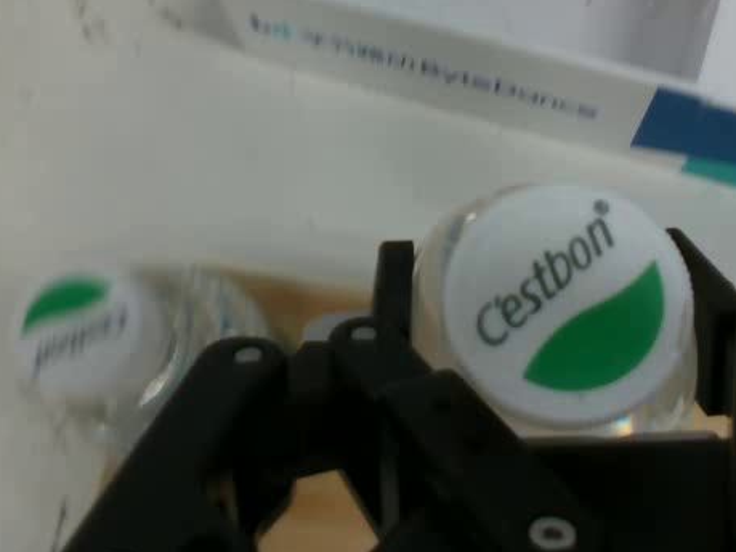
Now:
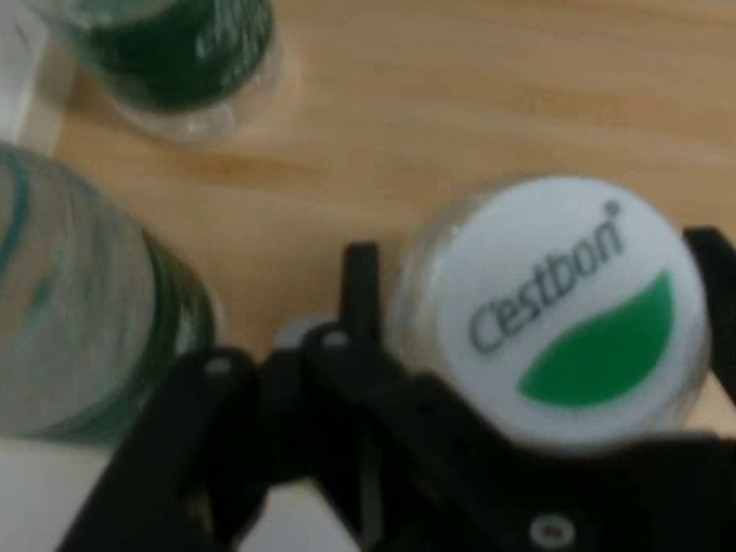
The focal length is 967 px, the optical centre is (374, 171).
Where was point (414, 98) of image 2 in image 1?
hidden
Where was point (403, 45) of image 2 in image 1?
hidden
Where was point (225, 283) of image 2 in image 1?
out of view
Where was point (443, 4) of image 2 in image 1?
hidden
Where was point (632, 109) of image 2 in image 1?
hidden
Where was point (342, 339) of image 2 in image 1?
on the gripper
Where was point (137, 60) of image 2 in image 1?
hidden
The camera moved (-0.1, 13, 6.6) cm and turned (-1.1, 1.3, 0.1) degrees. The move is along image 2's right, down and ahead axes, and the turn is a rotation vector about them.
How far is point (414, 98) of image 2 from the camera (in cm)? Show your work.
In image 1: hidden, so can't triangulate
Depth by eye ~ 34.0 cm
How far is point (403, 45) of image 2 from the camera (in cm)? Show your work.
In image 1: hidden, so can't triangulate
Depth by eye ~ 34.6 cm
